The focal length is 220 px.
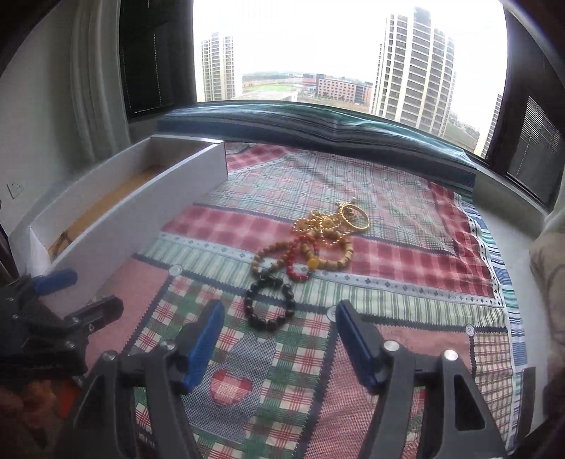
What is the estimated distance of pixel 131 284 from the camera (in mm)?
281

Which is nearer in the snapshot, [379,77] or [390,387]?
[390,387]

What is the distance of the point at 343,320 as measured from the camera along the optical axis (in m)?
0.103

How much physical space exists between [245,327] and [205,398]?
103 mm

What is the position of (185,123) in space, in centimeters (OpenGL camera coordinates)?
(-34.1, 44.0, -65.3)

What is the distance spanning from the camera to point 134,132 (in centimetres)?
74.1

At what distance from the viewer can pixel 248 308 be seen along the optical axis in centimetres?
26.2

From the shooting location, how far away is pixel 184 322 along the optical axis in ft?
0.819

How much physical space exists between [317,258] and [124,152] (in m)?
0.576

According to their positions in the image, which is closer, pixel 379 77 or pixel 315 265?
pixel 315 265

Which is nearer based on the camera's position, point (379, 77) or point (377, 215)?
point (377, 215)

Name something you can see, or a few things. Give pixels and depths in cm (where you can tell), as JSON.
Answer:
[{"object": "black bead bracelet", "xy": [268, 325]}, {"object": "wall socket", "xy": [16, 189]}, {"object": "white box", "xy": [141, 226], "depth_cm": 32.1}, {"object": "folded dark blanket", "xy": [317, 131], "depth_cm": 56.6}, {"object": "bangle", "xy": [354, 217]}]

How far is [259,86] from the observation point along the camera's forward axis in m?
0.657

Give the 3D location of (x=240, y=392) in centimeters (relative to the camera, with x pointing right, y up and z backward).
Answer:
(-4.1, -16.0, -19.2)

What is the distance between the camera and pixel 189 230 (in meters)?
0.368

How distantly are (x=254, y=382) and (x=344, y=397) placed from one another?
4.00 inches

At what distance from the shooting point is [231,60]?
59.5cm

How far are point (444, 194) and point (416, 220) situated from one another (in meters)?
0.218
